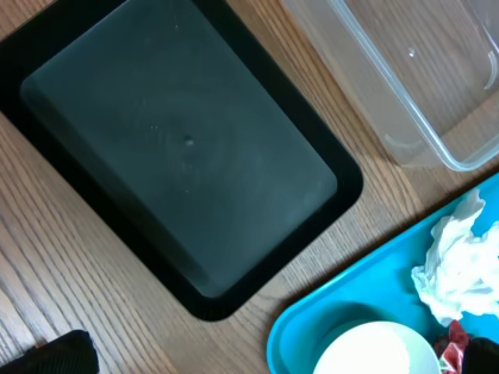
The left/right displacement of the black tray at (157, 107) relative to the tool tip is 10.8 centimetres to the left.
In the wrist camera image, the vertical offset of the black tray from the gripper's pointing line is 0.8 centimetres up.
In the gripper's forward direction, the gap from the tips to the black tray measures 27.6 centimetres.
